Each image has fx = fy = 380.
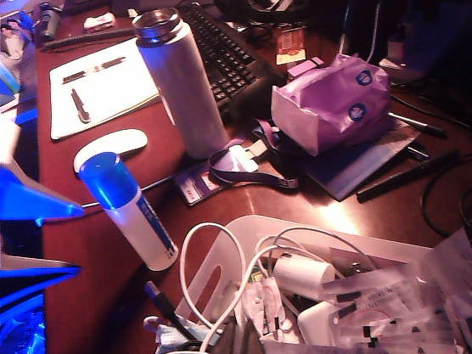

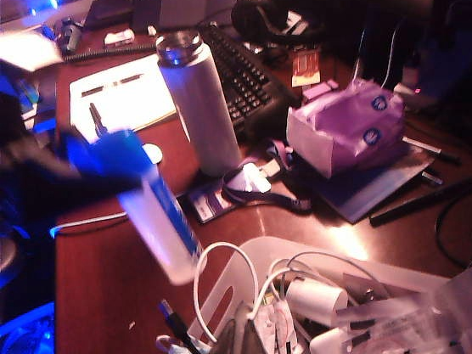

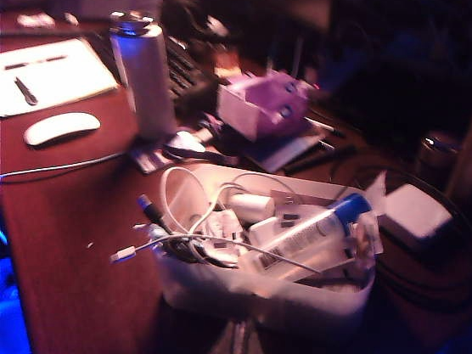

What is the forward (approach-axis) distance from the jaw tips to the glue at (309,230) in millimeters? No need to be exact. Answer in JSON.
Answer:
{"estimate_mm": 246}
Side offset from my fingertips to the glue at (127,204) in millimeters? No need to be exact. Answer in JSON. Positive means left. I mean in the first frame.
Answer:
{"left_mm": 136}
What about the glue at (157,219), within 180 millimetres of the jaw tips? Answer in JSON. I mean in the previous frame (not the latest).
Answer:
{"estimate": false}
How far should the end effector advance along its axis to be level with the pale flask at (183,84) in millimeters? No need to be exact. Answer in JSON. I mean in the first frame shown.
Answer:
{"estimate_mm": 398}
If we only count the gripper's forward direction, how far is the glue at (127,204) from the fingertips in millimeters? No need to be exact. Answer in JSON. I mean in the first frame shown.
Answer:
{"estimate_mm": 233}
